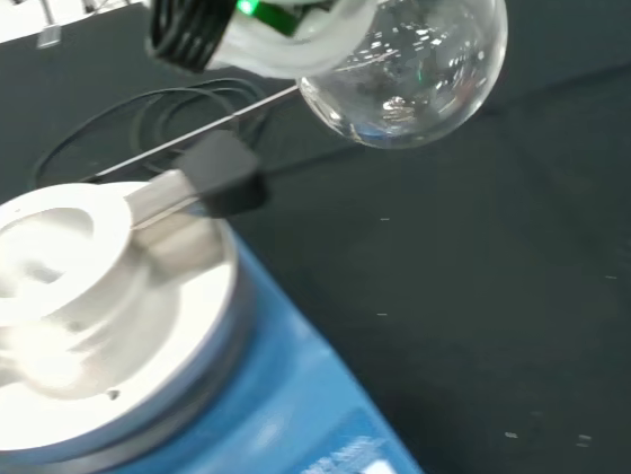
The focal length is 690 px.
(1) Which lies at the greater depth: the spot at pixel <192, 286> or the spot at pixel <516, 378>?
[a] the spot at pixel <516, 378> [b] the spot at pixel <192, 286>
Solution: a
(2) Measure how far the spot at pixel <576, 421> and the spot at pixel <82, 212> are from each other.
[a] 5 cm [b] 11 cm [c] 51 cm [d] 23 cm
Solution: d
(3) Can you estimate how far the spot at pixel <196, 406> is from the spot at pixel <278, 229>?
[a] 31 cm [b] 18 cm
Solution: b
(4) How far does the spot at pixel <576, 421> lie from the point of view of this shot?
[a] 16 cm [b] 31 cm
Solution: b
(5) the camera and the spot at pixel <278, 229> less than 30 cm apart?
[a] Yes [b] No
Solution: b
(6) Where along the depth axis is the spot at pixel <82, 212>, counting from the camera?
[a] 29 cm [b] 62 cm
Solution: a
